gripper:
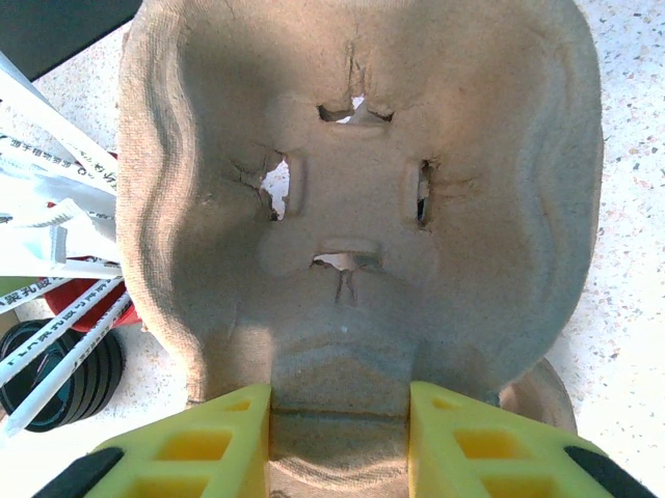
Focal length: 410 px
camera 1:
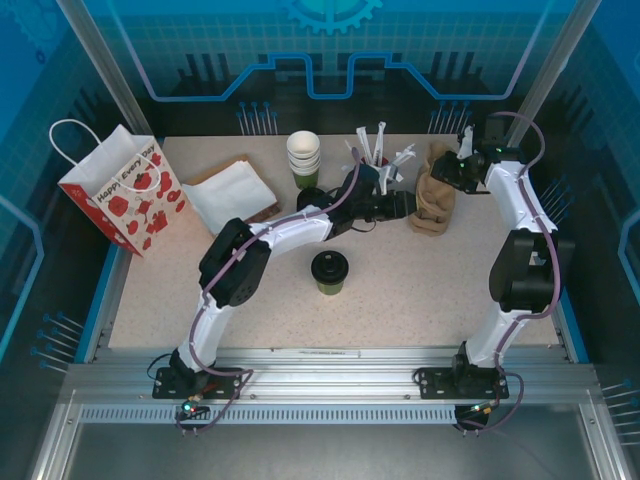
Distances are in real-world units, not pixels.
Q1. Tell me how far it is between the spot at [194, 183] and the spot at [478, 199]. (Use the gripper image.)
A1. Roughly 7.1 cm.

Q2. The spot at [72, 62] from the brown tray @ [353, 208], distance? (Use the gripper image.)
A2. Around 43.5 cm, point to point.

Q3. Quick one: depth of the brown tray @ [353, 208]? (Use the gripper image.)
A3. It's about 13.2 cm away.

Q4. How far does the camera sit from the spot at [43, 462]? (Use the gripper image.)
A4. 40.5 cm, roughly.

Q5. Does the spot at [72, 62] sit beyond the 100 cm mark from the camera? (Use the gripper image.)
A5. no

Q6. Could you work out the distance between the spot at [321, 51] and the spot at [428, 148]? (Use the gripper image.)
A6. About 4.4 cm.

